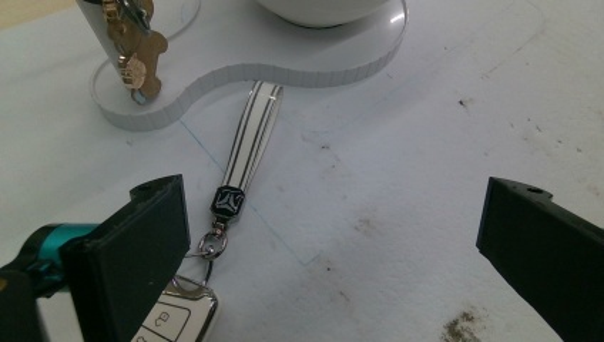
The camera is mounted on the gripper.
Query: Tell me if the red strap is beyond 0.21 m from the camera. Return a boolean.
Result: I'd need a view that shows the red strap, and this one doesn't.
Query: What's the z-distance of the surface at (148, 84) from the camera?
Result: By my estimate, the surface at (148, 84) is 0.175 m from the camera.
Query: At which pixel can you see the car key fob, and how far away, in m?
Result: (177, 318), 0.135 m
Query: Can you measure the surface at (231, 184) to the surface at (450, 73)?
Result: Going straight from the surface at (231, 184) to the surface at (450, 73) covers 0.192 m.
